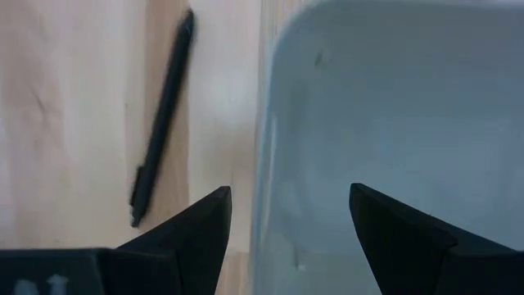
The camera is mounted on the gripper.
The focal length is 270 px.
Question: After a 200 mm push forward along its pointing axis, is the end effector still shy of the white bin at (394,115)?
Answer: No

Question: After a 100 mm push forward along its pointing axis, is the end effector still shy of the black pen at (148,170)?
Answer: No

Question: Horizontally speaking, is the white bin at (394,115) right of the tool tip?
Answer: Yes

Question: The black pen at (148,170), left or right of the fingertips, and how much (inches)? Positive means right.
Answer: -3.5

